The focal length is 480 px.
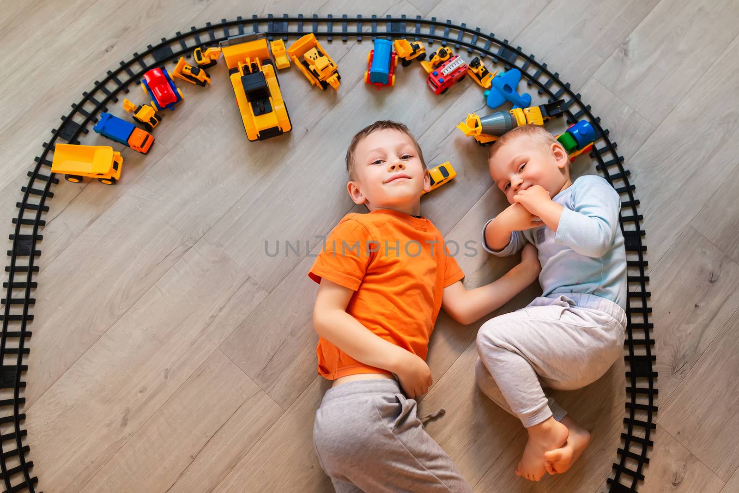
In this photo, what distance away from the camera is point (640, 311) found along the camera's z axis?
4.45ft

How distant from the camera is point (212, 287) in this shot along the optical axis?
1363 millimetres

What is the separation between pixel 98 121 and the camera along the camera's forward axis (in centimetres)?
142

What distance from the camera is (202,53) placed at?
1.42m

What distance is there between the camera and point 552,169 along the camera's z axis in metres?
1.26

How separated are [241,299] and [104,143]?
615 mm

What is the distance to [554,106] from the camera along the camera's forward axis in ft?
4.61

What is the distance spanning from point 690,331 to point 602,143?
0.59 meters

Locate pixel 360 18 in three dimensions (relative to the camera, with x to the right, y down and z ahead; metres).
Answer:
(-0.03, -0.69, 1.48)

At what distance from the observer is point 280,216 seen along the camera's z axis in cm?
140

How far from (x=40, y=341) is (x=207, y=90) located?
2.77ft

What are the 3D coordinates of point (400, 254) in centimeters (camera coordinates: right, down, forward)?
(8, 2, 123)

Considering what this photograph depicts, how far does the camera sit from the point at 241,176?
141 cm

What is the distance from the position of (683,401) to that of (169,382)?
140 centimetres

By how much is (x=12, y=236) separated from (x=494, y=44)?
4.94 ft

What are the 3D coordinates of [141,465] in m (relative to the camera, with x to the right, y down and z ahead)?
(-0.60, 0.57, 1.27)

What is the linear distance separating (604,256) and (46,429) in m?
1.52

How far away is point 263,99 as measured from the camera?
139cm
